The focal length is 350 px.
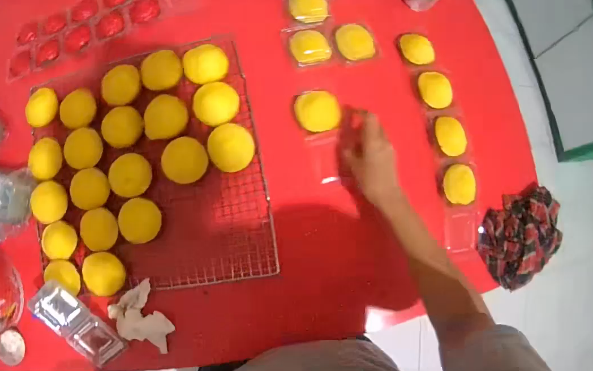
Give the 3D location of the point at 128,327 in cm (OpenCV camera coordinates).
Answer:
(-25.0, 21.8, 45.5)

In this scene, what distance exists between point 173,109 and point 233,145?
112mm

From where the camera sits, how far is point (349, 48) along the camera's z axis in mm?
559

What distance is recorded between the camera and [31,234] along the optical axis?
46.3 centimetres

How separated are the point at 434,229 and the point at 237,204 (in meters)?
0.323

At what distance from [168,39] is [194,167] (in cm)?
24.3

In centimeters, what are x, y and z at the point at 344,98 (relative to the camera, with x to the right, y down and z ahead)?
(8.3, -14.2, 56.1)

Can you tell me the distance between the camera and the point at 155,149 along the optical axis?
528 mm

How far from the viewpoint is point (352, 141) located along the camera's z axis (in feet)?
1.696

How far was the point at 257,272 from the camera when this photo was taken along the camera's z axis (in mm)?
503

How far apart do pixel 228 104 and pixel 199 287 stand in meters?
0.280

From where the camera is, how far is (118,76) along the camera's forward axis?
19.66 inches

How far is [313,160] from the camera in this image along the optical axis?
0.543m

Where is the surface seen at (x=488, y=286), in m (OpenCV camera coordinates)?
(0.372, 0.175, 0.567)

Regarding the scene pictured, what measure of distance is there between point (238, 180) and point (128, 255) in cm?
20.9

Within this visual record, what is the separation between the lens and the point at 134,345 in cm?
46.2

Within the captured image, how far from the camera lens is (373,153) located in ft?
1.577

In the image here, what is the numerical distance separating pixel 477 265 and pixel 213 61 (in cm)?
57.4
